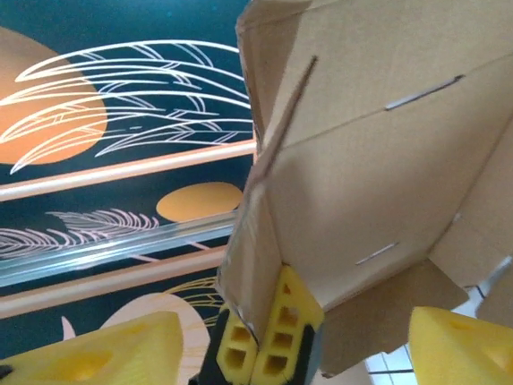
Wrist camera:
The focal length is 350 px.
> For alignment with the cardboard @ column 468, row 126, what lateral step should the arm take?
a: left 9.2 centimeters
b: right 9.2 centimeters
b
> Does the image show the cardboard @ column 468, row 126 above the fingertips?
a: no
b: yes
b
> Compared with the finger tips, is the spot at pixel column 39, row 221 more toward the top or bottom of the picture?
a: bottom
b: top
b
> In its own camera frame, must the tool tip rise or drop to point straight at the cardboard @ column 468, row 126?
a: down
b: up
b
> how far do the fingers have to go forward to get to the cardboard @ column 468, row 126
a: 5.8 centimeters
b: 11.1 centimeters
b
